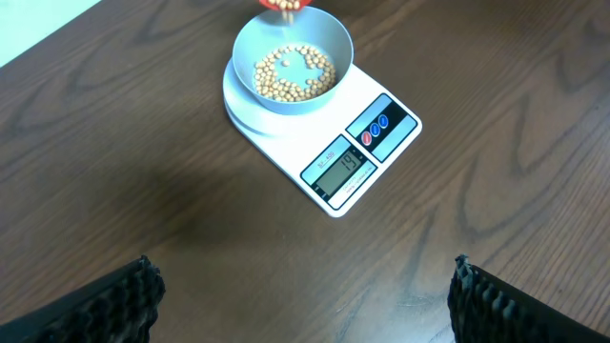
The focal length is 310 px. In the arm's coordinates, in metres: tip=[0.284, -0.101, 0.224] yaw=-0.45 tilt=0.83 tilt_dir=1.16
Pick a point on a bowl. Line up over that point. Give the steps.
Bowl: at (328, 38)
Going straight down, the gripper lands at: (314, 288)
Error right in the picture ≈ 0.015 m
Error up in the picture ≈ 0.258 m
Picture right, in the arm's axes = (cos(yaw), sin(yaw)) = (cos(-0.45), sin(-0.45)) = (0.900, -0.435)
Picture up, in the arm's axes = (-sin(yaw), cos(yaw)) = (0.435, 0.900)
Move = error right × picture right + error up × picture up = 0.015 × (0.900, -0.435) + 0.258 × (0.435, 0.900) = (0.126, 0.226) m
Target = tip + move = (0.284, -0.101) + (0.126, 0.226) = (0.410, 0.125) m
Distance to move = √(0.126² + 0.226²) = 0.259 m
Lined up before moving (within 0.02 m)? 0.259 ≥ 0.02, so no
